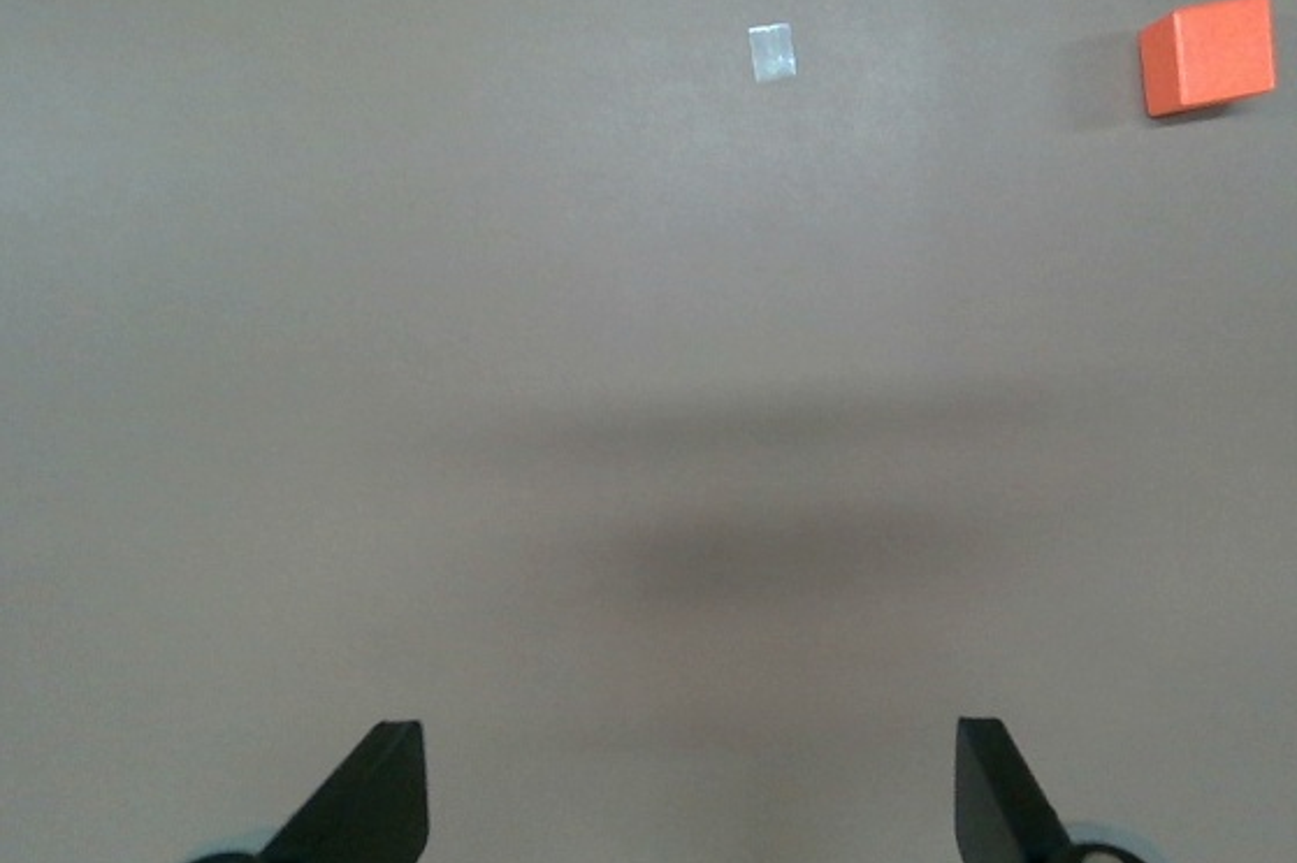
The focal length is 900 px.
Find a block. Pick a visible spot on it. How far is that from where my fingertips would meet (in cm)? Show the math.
Where the fingertips would meet: pixel (693, 739), depth ≈ 16.4 cm
Block: pixel (1209, 54), depth ≈ 47.5 cm
Forward = object depth − fingertip depth = 47.5 − 16.4 = 31.1 cm
Right of the fingertips ≈ 25.5 cm
Down from the fingertips ≈ -24.6 cm
Straight-line distance = √(forward² + right² + down²) = √(31.1² + 25.5² + (-24.6)²) = 47.1 cm
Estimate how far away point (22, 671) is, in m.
0.616
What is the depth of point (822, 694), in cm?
59.5
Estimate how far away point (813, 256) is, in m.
0.542
